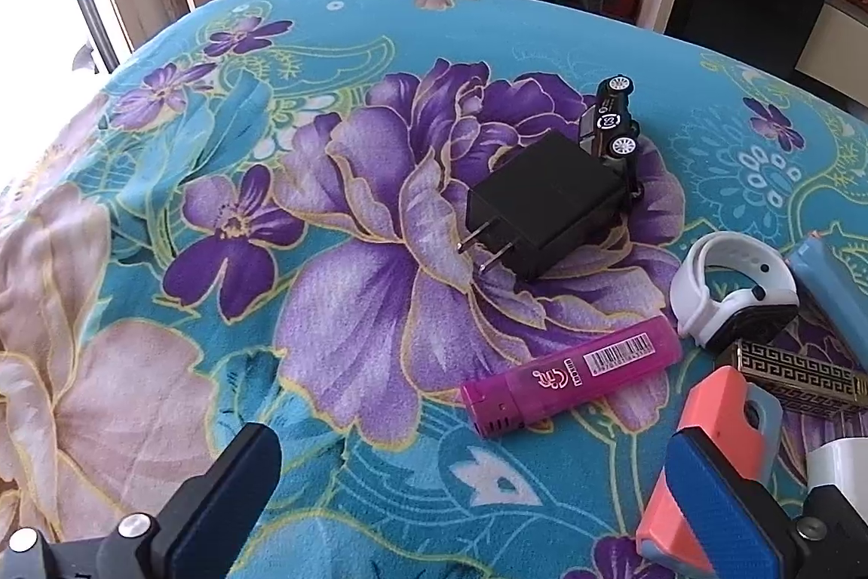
Width across the pink lighter at column 534, row 391, please. Round it. Use a full sentence.
A gripper closing on the pink lighter at column 534, row 391 needs an opening of about 2 centimeters.

In this picture, how far from the camera is the white watch? Round it. Use a full sentence.
Seen from the camera, the white watch lies at a depth of 14 centimeters.

